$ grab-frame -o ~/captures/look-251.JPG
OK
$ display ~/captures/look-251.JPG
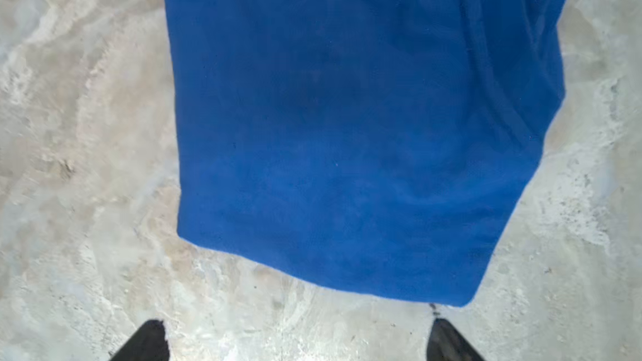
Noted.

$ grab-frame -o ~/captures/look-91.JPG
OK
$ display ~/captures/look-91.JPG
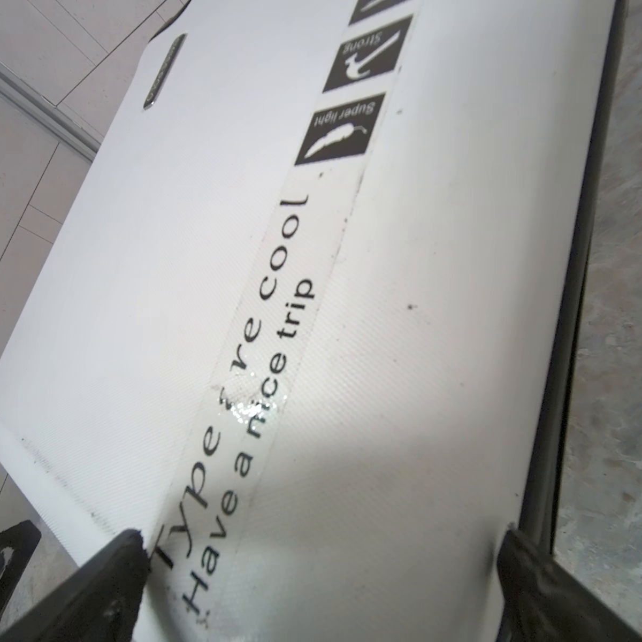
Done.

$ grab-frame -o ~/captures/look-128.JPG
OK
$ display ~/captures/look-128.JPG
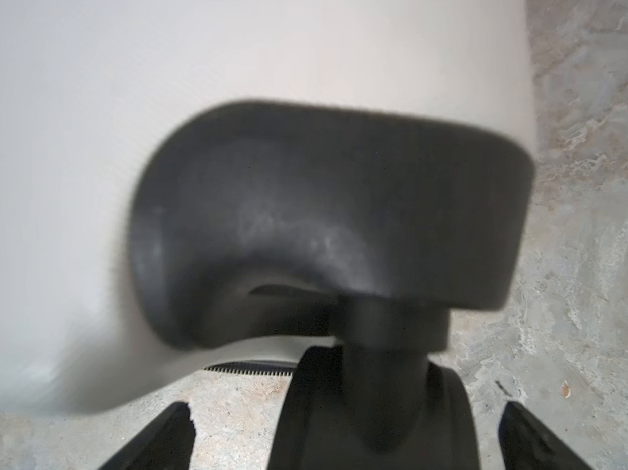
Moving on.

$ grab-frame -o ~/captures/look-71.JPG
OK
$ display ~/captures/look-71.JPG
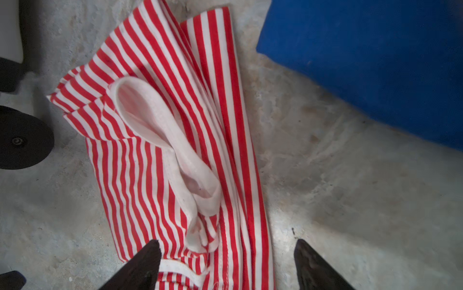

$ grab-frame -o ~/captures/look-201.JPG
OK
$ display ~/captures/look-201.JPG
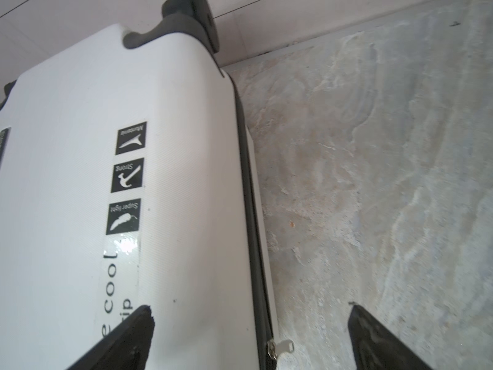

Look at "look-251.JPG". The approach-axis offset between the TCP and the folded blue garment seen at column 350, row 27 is 10.5 cm.
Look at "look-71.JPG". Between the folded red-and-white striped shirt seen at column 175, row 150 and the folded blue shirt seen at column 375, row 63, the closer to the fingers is the folded red-and-white striped shirt.
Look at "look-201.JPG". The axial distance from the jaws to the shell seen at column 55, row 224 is 7.7 cm.
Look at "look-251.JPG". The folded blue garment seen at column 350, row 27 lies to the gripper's right.
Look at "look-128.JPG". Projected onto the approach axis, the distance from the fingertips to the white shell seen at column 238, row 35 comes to 0.8 cm.
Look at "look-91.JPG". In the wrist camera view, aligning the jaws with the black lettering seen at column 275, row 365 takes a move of 0.8 cm left and 4.1 cm up.
